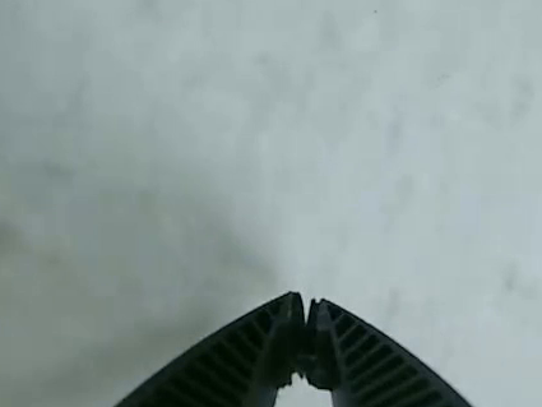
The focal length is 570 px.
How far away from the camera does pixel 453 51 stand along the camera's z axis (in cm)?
16.0

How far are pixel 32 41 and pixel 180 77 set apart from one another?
31 millimetres

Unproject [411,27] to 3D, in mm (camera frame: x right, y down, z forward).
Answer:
(38, -48, 156)

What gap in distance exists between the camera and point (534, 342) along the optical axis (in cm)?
17.1

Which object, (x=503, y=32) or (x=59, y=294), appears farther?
(x=503, y=32)

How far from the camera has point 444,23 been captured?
0.521 feet

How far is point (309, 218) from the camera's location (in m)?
0.148

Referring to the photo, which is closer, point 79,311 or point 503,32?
point 79,311

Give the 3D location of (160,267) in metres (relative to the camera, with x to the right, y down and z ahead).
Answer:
(-0.025, 0.015, 0.136)

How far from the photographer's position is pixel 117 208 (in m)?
0.132

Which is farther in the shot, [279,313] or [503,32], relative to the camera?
[503,32]

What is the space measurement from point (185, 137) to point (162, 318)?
0.043 metres

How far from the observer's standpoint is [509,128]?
167 mm

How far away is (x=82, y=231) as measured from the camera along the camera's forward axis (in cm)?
13.0

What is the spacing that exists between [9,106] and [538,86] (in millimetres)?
143

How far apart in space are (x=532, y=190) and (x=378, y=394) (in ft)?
0.343

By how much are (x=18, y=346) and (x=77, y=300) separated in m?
0.014

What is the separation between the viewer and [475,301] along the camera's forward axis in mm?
164

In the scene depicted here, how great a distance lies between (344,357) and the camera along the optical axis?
104 millimetres

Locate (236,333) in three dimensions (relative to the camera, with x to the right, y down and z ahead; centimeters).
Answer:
(-0.7, 2.5, 11.2)

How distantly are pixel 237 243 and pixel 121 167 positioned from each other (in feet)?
0.105
